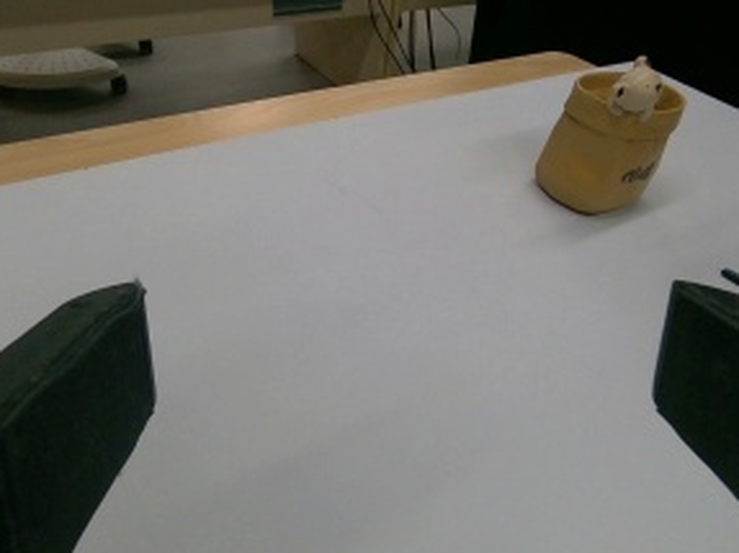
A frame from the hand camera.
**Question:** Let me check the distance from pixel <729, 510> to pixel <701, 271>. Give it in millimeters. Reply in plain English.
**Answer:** Between pixel <729, 510> and pixel <701, 271>, the distance is 171 mm.

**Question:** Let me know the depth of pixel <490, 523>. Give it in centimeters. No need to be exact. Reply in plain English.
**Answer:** From the viewpoint of this photo, pixel <490, 523> is 22 cm away.

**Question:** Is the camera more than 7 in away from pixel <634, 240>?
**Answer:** yep

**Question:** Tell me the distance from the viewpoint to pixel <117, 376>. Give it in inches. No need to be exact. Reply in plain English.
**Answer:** The distance between the lens and pixel <117, 376> is 3 in.

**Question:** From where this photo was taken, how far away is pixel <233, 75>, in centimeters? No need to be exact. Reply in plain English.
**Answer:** The depth of pixel <233, 75> is 196 cm.

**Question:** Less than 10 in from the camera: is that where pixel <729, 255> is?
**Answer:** nope

